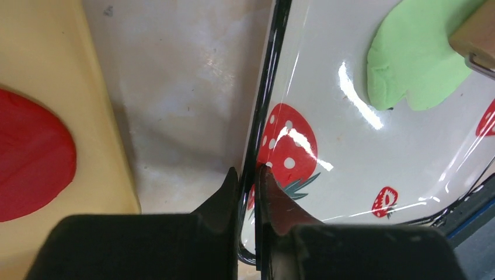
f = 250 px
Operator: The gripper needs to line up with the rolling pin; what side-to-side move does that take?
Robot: I'd say 12 cm right.
